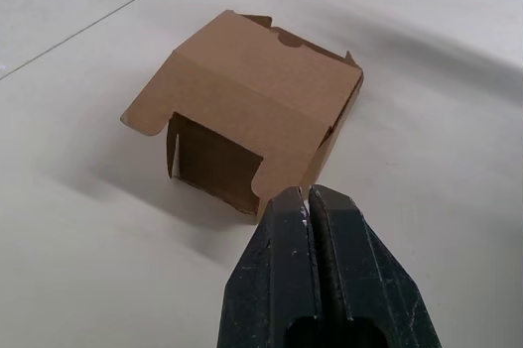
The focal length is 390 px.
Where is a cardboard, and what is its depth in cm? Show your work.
Pixel: (252, 99)
Edges: (161, 66), (329, 149)
Size in the image = sqrt((329 - 161)^2 + (149 - 66)^2) = 187 px
Actual size: about 10.7 cm
Distance from the camera = focal length * actual size / size in the image = 390 * 10.7 / 187 = 22.3 cm
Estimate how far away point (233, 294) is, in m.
0.06
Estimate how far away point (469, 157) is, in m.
0.33
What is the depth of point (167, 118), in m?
0.20
